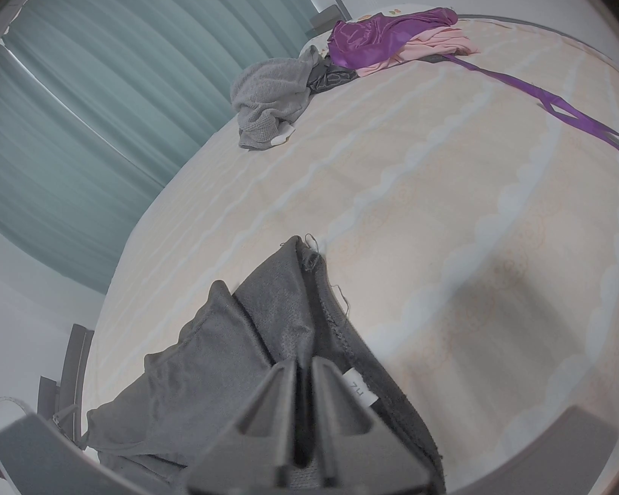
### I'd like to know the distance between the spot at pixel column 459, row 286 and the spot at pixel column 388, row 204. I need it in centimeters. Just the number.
6.9

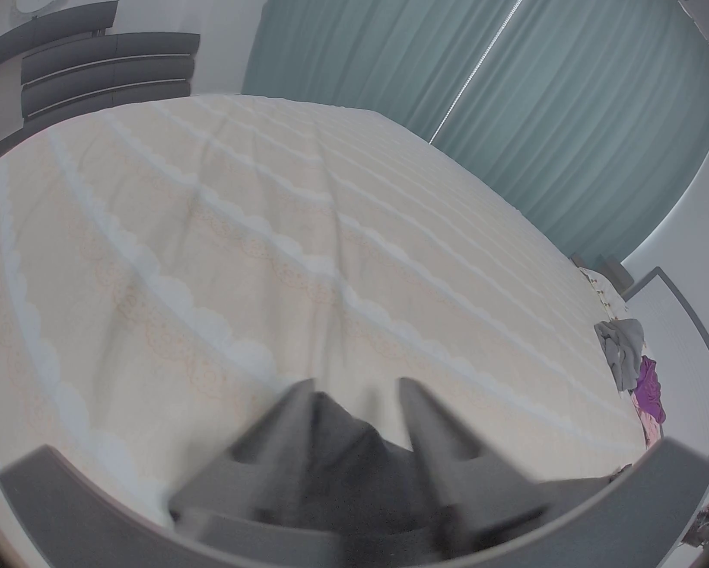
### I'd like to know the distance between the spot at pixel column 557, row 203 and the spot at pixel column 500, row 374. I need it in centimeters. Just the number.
160.4

